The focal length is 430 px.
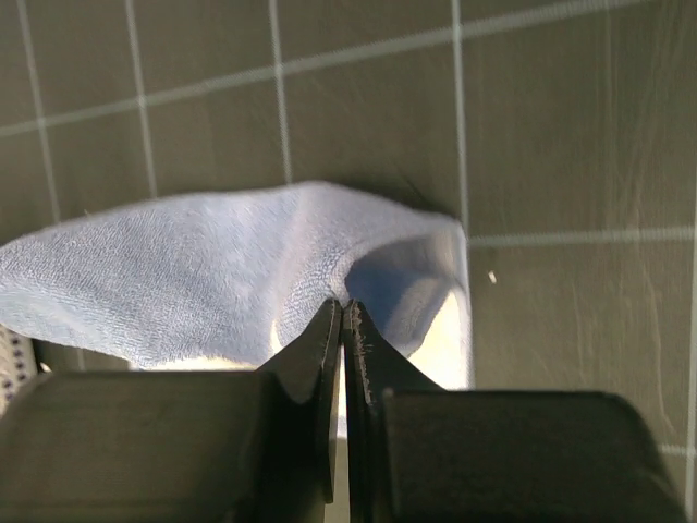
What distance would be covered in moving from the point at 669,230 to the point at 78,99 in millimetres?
384

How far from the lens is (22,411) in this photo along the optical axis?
0.109 ft

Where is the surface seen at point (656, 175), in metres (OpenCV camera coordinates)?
(0.142, -0.040, 0.196)

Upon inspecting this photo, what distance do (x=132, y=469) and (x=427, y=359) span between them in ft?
0.731

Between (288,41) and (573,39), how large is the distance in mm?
152

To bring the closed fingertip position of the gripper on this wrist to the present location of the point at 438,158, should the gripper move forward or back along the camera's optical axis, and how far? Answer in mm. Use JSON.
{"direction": "forward", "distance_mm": 80}

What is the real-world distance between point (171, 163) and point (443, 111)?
0.608ft

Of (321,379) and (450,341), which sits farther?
(450,341)

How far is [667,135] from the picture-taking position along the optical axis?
0.631 ft

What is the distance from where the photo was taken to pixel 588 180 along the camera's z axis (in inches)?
8.11

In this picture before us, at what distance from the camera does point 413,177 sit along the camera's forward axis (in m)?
0.236

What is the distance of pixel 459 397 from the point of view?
0.110 feet

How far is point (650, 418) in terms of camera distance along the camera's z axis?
0.212 meters

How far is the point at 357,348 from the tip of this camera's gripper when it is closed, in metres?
0.051

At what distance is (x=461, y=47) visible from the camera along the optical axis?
21.7cm

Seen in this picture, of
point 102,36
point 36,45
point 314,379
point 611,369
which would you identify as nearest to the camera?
point 314,379

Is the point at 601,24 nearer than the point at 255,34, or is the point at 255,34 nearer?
the point at 601,24

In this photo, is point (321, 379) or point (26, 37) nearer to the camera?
point (321, 379)

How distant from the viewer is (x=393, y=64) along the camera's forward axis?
230mm

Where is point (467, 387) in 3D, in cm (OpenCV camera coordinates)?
(6.7, 7.1, 24.1)

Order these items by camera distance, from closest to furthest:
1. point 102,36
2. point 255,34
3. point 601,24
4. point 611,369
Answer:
1. point 601,24
2. point 611,369
3. point 255,34
4. point 102,36

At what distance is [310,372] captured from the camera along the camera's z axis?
8.3 cm

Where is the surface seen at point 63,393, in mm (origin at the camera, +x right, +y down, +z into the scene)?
(-22, 10, 33)

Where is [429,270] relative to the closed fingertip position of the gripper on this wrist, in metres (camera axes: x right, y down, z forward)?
(0.041, -0.013, 0.055)

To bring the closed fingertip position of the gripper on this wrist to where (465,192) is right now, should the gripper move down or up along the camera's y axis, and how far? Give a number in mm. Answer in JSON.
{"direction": "up", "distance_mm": 55}

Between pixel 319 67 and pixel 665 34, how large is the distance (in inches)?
6.62

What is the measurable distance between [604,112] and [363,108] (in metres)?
0.121
